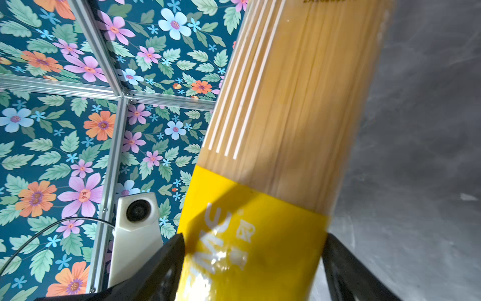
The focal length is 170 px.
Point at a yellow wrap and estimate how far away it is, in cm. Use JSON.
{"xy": [254, 239], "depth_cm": 7.3}
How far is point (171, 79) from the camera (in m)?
0.692
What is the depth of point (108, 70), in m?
0.580
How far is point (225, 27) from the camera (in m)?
0.521
